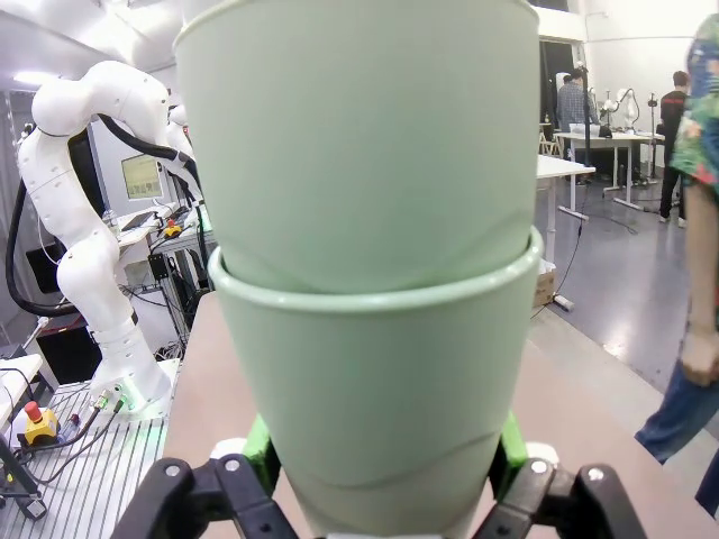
How far away from the viewer does the spot at (646, 176) sit?
Answer: 4.28 m
distance from camera to the spot at (187, 220)?
Answer: 2.22 m
What's the distance from my viewpoint to the spot at (80, 408)?
Answer: 0.82 m
Of the spot at (548, 297) and the spot at (647, 517), which lies nearer to the camera?
Answer: the spot at (647, 517)
